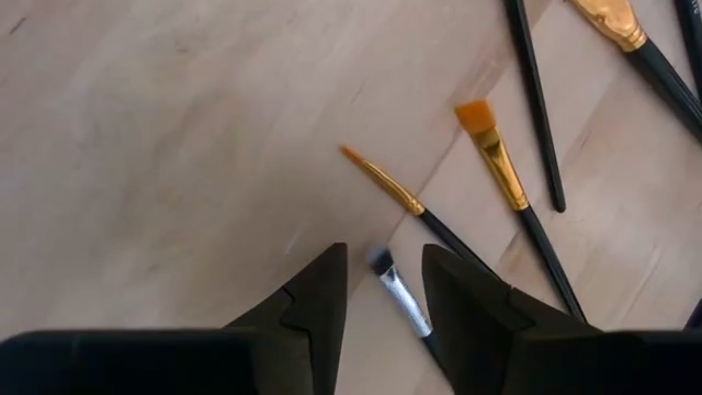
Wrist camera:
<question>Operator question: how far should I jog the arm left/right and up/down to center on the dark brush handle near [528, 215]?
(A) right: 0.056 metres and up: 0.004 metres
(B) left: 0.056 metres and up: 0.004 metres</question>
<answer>A</answer>
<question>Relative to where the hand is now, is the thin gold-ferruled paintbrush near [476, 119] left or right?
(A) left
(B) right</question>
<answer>B</answer>
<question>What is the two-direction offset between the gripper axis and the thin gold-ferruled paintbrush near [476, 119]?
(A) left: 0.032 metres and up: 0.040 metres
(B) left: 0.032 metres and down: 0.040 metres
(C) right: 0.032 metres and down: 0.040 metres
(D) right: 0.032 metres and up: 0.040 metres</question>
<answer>D</answer>
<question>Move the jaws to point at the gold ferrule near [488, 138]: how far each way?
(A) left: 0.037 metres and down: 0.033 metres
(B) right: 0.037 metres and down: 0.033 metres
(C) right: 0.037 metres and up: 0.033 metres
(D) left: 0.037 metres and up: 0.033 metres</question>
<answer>C</answer>
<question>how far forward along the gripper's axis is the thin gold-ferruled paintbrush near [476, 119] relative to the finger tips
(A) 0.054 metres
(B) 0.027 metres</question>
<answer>B</answer>
